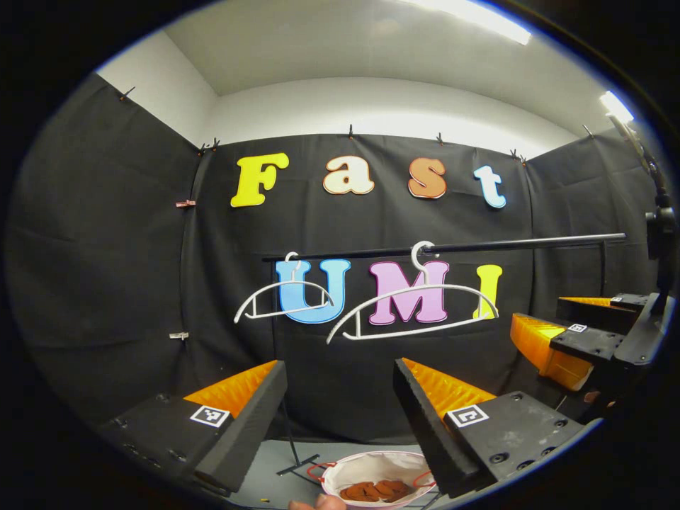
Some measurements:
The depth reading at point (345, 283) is 912mm.
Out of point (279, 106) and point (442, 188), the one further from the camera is point (279, 106).
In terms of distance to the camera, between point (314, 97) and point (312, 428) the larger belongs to point (314, 97).
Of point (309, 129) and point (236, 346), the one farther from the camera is point (309, 129).
